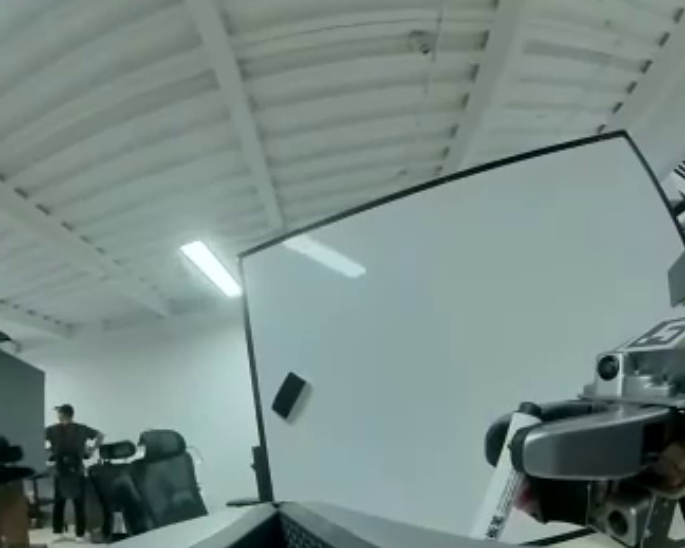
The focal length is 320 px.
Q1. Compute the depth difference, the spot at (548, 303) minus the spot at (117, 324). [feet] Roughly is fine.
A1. -11 ft

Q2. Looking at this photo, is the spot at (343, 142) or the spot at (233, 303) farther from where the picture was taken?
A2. the spot at (233, 303)

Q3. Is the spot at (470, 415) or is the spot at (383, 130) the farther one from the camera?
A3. the spot at (383, 130)

